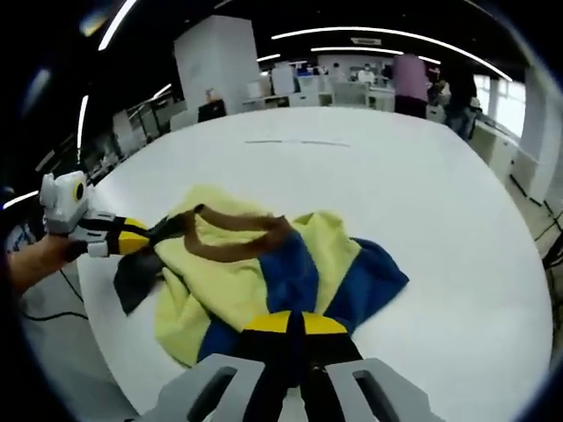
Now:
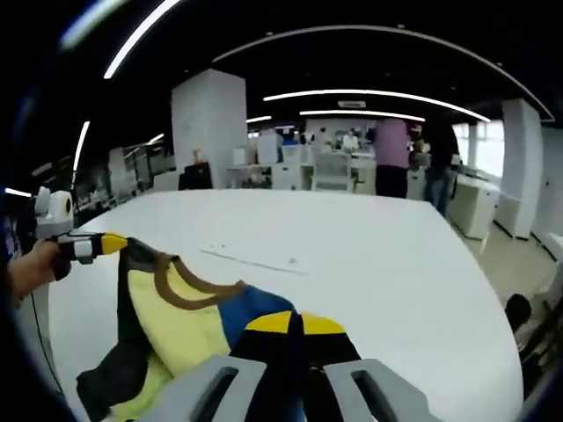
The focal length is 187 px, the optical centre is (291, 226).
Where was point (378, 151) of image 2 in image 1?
[396, 83]
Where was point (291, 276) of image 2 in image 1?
[338, 146]
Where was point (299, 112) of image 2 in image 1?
[310, 49]
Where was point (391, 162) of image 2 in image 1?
[410, 93]
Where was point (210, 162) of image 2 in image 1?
[224, 99]
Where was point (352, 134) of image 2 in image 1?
[368, 70]
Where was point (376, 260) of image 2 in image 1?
[405, 144]
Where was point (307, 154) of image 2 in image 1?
[324, 83]
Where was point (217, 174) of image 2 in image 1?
[233, 109]
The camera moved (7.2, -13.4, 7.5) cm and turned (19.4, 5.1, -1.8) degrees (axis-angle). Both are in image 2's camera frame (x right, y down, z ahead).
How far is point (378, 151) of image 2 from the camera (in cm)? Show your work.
Match in image 1: (396, 83)
Lens distortion: too large to triangulate
Estimated depth ≈ 166.3 cm
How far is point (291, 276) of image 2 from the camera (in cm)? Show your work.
Match in image 1: (338, 146)
Lens distortion: too large to triangulate
Estimated depth ≈ 35.4 cm
